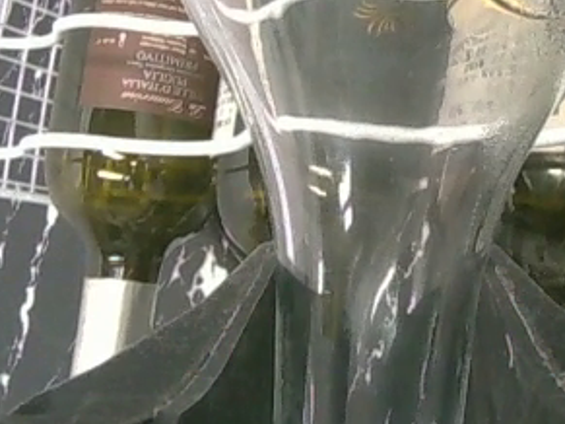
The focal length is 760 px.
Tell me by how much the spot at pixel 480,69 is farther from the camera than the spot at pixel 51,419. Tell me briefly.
By about 37 mm.
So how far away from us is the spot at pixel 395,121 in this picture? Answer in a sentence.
Its depth is about 111 mm.
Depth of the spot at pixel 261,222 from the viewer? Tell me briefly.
258 mm, roughly.
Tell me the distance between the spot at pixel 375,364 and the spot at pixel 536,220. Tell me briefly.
approx 94 mm
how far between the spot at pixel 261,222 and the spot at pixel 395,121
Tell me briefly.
About 150 mm apart.
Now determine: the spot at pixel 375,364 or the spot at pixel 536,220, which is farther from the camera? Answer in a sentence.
The more distant is the spot at pixel 536,220.
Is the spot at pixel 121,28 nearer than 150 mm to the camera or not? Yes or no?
No.
